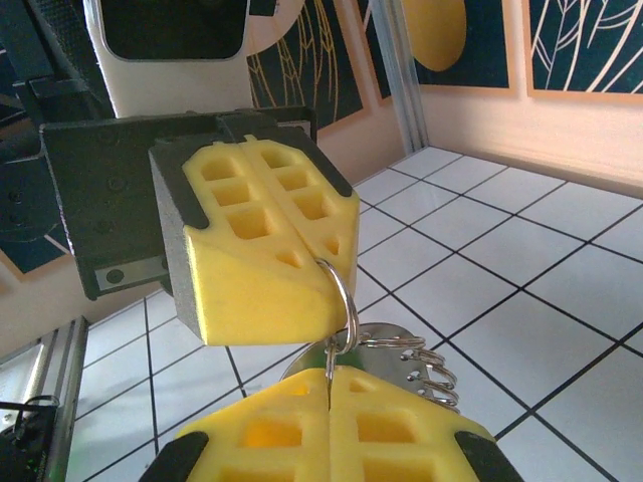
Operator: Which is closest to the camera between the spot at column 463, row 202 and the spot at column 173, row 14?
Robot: spot at column 173, row 14
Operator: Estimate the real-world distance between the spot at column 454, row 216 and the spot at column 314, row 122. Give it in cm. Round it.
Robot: 43
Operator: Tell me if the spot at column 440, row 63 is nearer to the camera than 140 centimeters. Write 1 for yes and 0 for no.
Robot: 1
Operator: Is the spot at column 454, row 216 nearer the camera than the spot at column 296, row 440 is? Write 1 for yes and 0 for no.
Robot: 0
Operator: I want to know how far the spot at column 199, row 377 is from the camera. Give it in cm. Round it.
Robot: 46
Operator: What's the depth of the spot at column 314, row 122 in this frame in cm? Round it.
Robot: 17
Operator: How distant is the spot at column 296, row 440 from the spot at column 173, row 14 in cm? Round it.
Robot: 12
